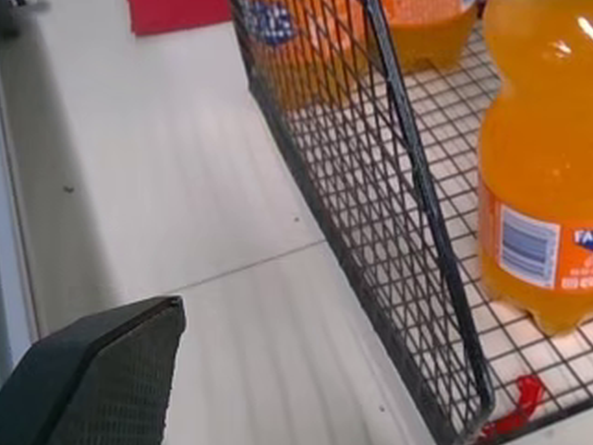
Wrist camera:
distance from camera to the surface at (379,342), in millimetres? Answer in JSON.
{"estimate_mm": 284}
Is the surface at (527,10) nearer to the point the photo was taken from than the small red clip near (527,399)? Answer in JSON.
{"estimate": true}
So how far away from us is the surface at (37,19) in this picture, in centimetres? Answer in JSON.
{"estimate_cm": 51.9}
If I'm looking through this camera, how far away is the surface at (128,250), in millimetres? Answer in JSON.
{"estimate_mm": 348}
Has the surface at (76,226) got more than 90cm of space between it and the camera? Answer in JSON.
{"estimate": false}
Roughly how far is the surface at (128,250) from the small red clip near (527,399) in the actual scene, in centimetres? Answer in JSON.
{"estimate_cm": 19.3}
